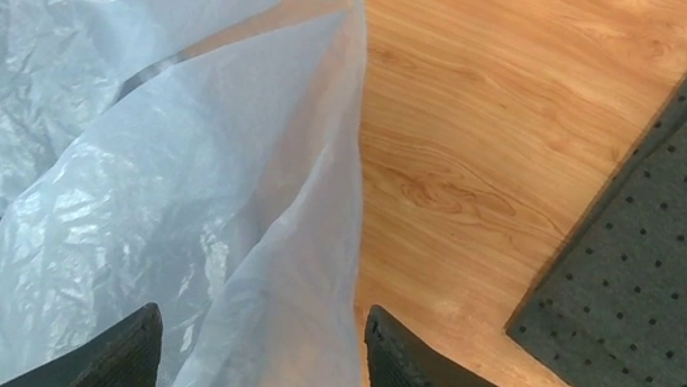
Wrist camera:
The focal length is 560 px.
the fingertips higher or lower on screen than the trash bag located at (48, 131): Lower.
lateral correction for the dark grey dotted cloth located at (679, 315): 26 centimetres right.
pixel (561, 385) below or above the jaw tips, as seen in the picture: Below.
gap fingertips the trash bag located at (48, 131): 10 centimetres.
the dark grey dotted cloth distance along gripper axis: 11 centimetres.
